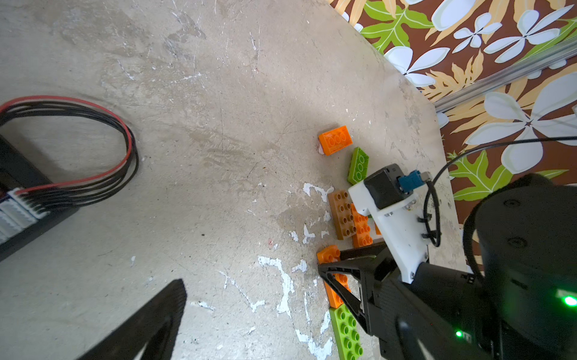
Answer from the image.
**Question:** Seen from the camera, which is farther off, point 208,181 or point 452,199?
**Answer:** Point 452,199.

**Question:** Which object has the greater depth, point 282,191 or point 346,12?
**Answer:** Point 346,12.

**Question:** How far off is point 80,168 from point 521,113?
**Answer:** Approx. 94.9 centimeters.

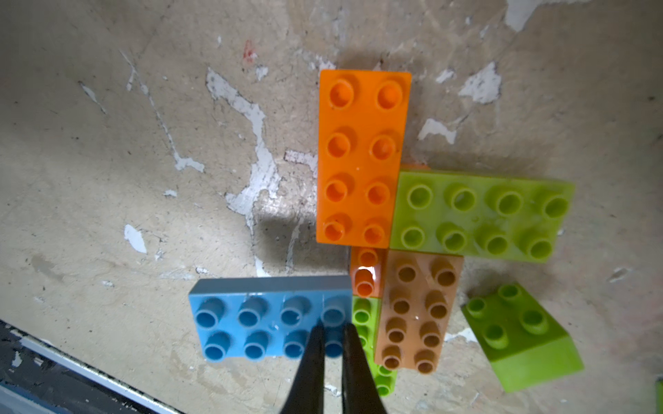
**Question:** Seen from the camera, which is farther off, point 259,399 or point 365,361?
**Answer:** Point 259,399.

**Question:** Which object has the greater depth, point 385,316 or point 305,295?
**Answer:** Point 385,316.

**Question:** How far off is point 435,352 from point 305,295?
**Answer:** Approx. 7.6 centimeters.

